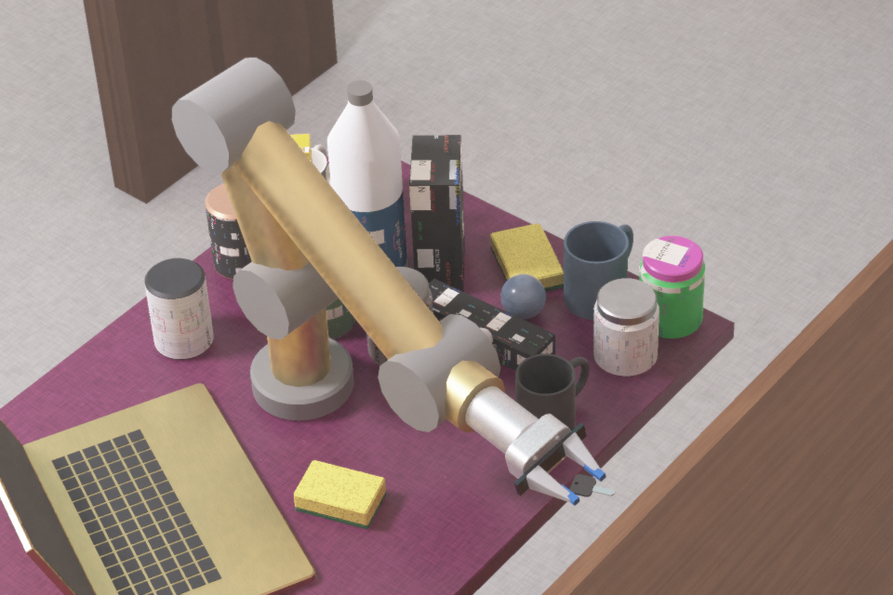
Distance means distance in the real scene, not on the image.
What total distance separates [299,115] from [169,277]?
1.988 meters

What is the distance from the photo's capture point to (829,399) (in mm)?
2476

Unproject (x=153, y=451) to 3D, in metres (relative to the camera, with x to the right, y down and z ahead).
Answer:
(-0.347, 0.182, 2.732)

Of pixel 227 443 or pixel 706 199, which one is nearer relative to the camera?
pixel 227 443

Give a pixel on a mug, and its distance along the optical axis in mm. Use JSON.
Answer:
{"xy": [550, 386], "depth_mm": 2760}

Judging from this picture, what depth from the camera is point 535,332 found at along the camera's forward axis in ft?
9.261

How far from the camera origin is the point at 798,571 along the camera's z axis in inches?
103.58

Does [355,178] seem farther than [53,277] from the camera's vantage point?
No

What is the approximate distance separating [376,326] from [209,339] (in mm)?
354

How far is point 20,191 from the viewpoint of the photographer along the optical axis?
4618 millimetres

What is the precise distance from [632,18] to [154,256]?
3.988 ft

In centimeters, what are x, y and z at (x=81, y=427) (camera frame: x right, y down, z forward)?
(-43.7, 15.5, 276.6)

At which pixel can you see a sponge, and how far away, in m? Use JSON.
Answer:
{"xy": [339, 495], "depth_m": 2.647}

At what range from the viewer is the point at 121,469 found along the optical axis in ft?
8.891

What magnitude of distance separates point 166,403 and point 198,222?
5.790 ft

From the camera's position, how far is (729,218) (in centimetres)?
448.4

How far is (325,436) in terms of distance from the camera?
2757 mm

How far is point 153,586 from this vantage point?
257.6 centimetres

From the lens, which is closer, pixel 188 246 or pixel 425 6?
pixel 188 246
